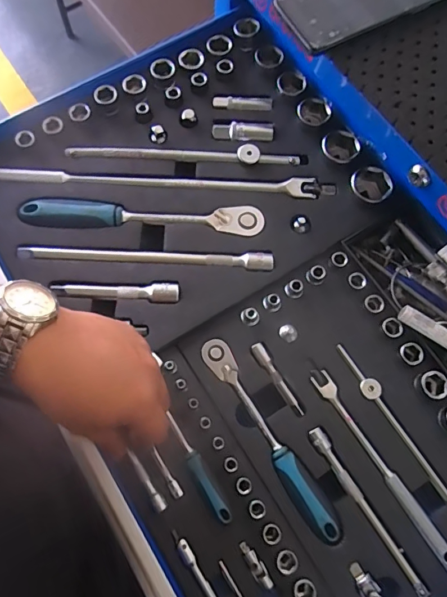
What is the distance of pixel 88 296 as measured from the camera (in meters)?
0.411

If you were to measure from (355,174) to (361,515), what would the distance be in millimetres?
316

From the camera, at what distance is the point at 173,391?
38.2 centimetres

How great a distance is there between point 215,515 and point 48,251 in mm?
284

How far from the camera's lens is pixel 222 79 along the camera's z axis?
0.486 meters

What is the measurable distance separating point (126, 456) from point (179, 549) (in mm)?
83

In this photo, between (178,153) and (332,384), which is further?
(178,153)

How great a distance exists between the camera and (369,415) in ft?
1.278

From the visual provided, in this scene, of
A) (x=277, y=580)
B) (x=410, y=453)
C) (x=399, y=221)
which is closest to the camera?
(x=277, y=580)

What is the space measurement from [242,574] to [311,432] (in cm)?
12.3

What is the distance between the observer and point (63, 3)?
1499 mm

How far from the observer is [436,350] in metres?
0.404

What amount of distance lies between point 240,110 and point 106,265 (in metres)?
0.227

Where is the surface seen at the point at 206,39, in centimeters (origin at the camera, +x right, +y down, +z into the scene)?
(-1.9, -29.0, 48.5)

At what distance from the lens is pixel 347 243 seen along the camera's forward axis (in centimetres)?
43.9

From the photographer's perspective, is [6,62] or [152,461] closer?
[152,461]

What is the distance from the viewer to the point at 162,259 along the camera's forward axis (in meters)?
0.424

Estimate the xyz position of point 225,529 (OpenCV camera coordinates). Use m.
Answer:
(0.001, 0.183, 0.352)

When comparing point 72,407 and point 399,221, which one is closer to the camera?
point 72,407

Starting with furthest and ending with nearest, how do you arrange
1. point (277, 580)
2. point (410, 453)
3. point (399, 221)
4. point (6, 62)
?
point (6, 62), point (399, 221), point (410, 453), point (277, 580)

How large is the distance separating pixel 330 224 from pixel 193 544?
313 mm

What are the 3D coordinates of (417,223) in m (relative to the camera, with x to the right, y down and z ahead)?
(0.192, -0.075, 0.442)

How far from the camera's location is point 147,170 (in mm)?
450
